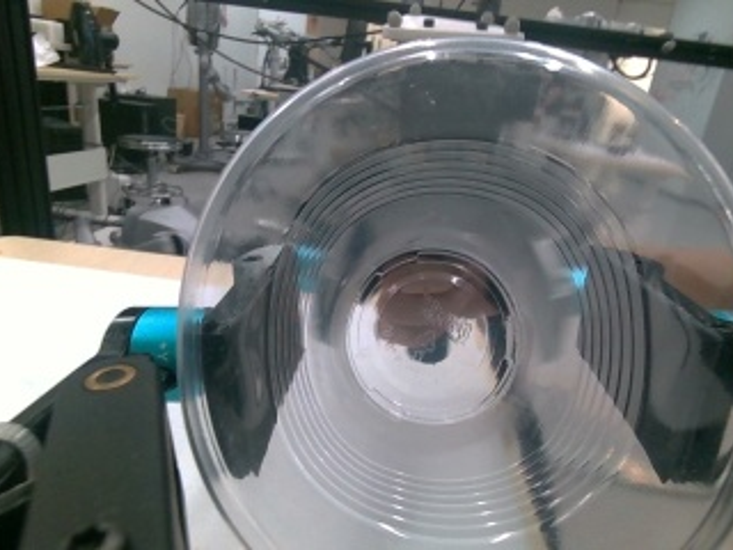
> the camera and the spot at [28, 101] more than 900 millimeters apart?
yes
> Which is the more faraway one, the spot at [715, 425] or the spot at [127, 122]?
the spot at [127, 122]
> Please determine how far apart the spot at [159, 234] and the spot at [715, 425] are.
2193 millimeters
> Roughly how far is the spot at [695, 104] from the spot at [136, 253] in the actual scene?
4867 millimeters
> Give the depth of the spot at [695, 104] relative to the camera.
4081 millimeters
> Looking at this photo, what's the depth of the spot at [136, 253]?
623 millimeters
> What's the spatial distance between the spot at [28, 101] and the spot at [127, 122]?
2364 millimeters
